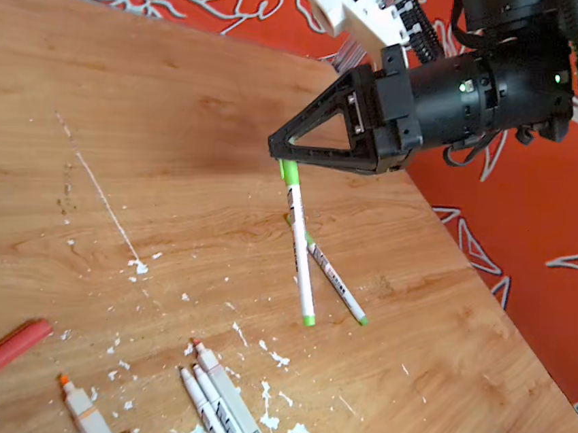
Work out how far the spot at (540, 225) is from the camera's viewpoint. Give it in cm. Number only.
74.9
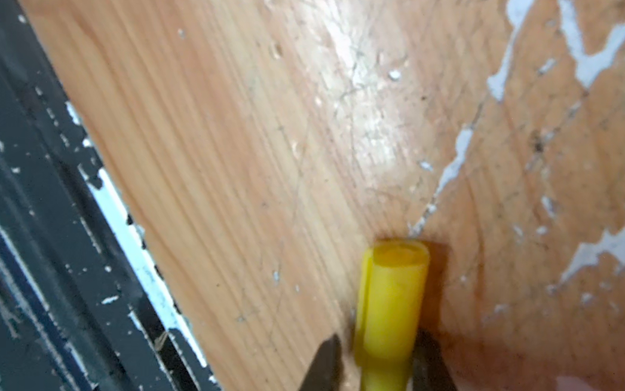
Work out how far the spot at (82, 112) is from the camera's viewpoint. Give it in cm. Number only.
11.7
